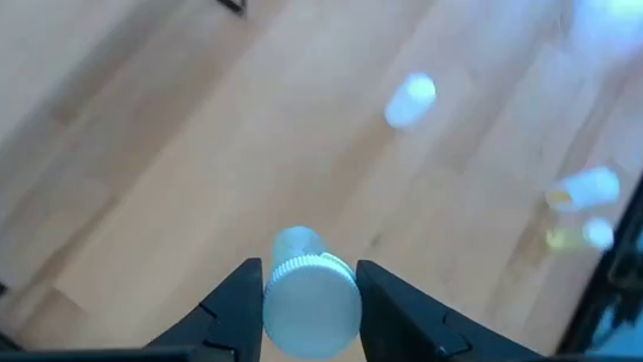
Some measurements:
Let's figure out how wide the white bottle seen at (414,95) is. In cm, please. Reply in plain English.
I'd estimate 3.9 centimeters.
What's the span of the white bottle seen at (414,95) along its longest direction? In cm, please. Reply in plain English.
About 6.5 centimeters.
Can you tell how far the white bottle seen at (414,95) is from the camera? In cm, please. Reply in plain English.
Close to 38.5 centimeters.
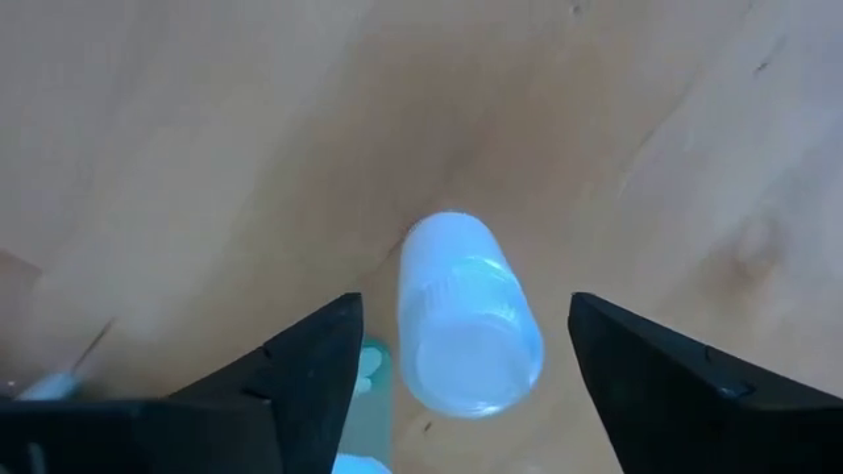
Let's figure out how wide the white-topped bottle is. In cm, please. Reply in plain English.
I'd estimate 3.0 centimeters.
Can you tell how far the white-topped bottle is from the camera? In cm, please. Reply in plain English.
Close to 8.9 centimeters.
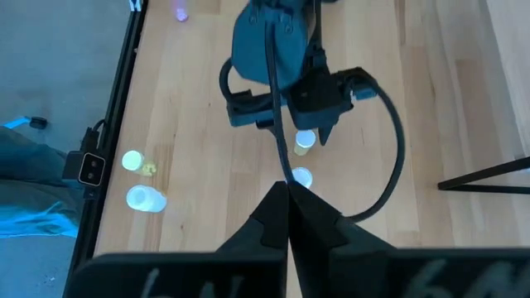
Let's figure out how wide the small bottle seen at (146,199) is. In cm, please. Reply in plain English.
I'd estimate 3.5 centimeters.
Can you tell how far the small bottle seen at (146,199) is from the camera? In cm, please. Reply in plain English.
Close to 34.9 centimeters.
